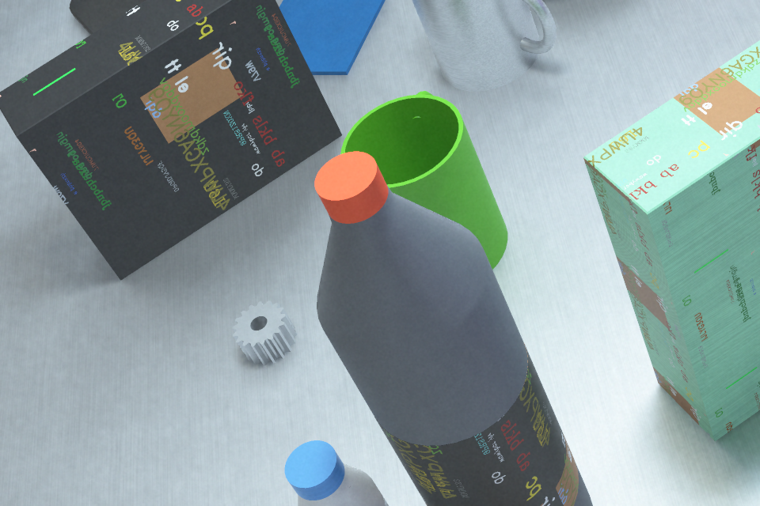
Prompt: What's the length of the vector from the gear at pixel column 264, row 333 to the bottle at pixel column 436, row 349 in m?
Response: Measured point to point, the gear at pixel column 264, row 333 and the bottle at pixel column 436, row 349 are 0.350m apart.

Prompt: Relative to the camera, is the gear at pixel column 264, row 333 farther off than the bottle at pixel column 436, row 349?
Response: yes

Prompt: The point at column 476, row 94 — depth in m?
Response: From where the picture was taken, the point at column 476, row 94 is about 1.130m away.

